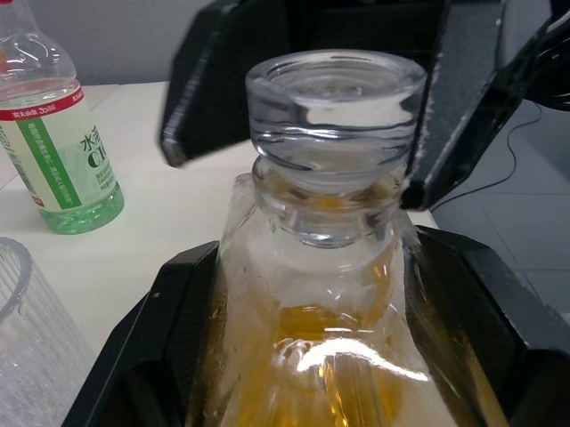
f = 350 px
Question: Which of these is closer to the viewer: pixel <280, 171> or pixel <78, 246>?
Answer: Pixel <280, 171> is in front.

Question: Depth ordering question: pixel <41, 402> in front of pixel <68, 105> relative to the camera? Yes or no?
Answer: yes

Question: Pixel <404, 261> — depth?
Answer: Roughly 8.0 cm from the viewpoint.

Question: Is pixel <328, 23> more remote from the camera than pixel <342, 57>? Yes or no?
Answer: yes

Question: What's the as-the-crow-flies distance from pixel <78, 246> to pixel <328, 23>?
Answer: Around 24.9 cm.

